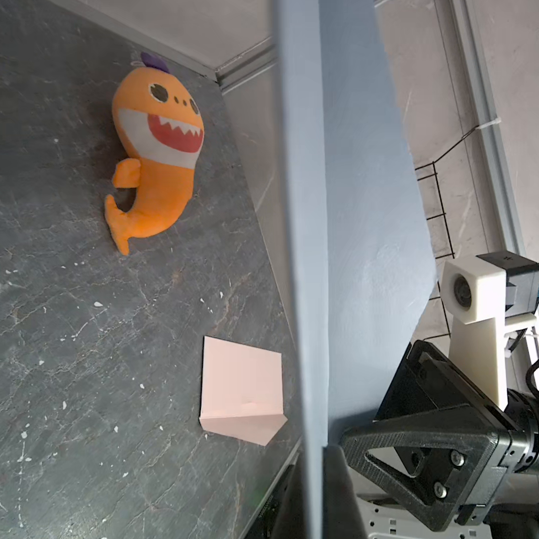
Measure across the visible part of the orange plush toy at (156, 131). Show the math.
Actual span ≈ 21.7 cm
Edges: (149, 235), (162, 60)
Span in pixels = √((162 − 149)² + (235 − 60)²) = 175 px
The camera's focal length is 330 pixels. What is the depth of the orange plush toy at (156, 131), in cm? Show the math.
Distance from the camera = focal length × actual span ÷ span in pixels = 330 × 21.7 ÷ 175 = 40.9 cm
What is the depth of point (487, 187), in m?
0.626
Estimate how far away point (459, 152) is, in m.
0.635
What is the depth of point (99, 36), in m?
0.458
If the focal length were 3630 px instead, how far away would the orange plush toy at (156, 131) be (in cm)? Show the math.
Distance from the camera = focal length × actual span ÷ span in pixels = 3630 × 21.7 ÷ 175 = 450.1 cm
